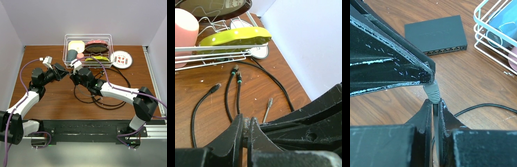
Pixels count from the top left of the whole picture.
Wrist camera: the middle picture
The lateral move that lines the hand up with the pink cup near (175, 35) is 13.7 cm left.
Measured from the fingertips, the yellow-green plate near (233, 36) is 20.6 cm away.
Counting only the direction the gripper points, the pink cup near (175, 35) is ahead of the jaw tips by 18.3 cm.
